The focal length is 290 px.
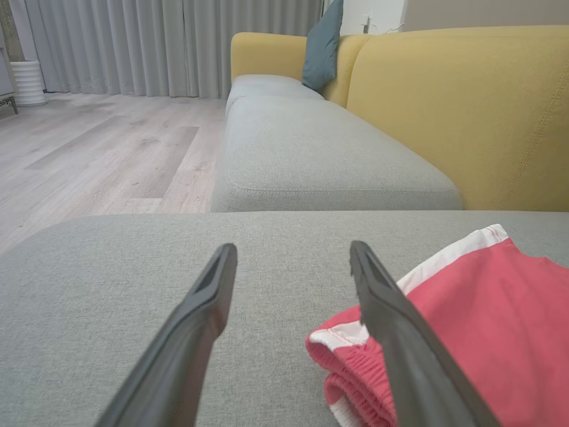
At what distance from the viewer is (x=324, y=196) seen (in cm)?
58.8

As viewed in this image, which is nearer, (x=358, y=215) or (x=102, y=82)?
(x=358, y=215)

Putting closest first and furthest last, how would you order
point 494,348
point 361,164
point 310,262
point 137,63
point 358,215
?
point 494,348 < point 310,262 < point 358,215 < point 361,164 < point 137,63

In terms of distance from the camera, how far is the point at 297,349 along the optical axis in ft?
0.71

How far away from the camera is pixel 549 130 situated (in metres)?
0.53

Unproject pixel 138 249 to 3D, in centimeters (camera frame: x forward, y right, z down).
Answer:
(32.5, -16.3, 4.0)

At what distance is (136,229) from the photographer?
366 mm

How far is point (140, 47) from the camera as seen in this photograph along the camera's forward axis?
10.328 feet

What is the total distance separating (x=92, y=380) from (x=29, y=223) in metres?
1.12

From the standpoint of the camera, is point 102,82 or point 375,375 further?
point 102,82

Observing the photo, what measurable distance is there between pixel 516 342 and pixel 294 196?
1.430 ft

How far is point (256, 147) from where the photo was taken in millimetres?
718

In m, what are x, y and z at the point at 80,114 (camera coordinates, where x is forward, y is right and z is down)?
(2.423, -1.690, -0.824)

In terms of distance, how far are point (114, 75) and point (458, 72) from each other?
362.2cm

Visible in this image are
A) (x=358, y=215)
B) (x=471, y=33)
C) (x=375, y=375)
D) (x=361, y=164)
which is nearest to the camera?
(x=375, y=375)

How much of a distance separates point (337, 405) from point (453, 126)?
0.78 m

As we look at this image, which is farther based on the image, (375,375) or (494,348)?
(494,348)

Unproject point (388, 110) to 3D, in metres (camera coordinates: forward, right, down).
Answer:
(1.085, 0.389, -0.384)

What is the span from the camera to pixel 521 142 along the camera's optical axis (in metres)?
0.56

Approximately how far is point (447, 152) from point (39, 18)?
4059 millimetres

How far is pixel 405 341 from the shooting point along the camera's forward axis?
0.216 ft

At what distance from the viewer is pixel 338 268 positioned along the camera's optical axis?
0.981 feet

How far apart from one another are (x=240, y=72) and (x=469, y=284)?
2.76 m
